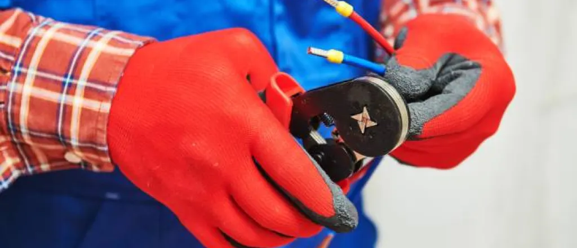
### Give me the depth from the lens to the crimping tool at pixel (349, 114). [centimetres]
Approx. 55 centimetres.

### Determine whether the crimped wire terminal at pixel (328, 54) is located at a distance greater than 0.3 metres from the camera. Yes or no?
Yes.

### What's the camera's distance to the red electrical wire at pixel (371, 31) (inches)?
Approx. 25 inches.

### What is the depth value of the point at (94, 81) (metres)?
Approx. 0.59 metres.

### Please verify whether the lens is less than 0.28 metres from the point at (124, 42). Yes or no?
No.

